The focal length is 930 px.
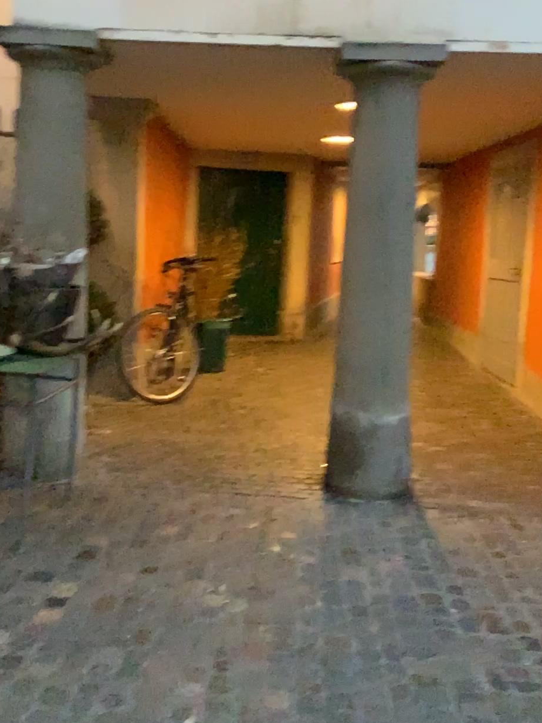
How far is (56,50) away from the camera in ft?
15.1

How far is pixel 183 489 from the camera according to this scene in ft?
15.7

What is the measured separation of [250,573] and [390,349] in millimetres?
1600

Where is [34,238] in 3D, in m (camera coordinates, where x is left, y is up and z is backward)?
(1.17, 0.61, -4.58)

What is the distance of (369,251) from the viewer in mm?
4611

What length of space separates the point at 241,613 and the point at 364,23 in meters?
2.81

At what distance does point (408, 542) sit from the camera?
4089 millimetres

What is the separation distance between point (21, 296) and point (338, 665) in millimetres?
1922

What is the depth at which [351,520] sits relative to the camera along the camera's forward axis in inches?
172

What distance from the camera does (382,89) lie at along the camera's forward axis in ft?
15.1

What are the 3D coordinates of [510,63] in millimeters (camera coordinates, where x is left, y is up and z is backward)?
(-1190, 1487, -4594)

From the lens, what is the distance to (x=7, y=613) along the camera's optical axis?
313cm

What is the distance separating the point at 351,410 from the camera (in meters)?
4.76

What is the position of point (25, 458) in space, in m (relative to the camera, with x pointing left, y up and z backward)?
(1.21, -0.48, -4.60)

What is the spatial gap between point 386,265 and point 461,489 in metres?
1.28

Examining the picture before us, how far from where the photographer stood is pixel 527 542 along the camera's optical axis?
13.8 feet

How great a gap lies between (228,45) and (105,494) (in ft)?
7.42

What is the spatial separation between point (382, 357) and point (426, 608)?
1616 mm
